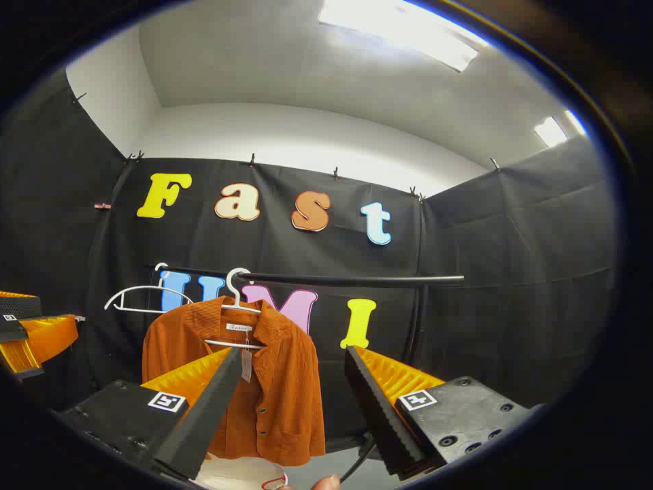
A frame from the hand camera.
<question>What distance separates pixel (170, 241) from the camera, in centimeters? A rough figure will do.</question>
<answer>I'd say 90cm.</answer>
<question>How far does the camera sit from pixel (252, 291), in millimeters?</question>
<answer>The depth is 966mm.</answer>
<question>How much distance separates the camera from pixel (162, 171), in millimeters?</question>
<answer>Roughly 975mm.</answer>
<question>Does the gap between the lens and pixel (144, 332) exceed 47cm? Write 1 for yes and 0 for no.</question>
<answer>1</answer>
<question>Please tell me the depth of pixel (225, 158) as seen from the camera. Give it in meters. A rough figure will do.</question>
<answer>About 1.23m from the camera.</answer>
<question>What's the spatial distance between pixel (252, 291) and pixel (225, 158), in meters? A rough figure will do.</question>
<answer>Straight line: 1.00m.</answer>
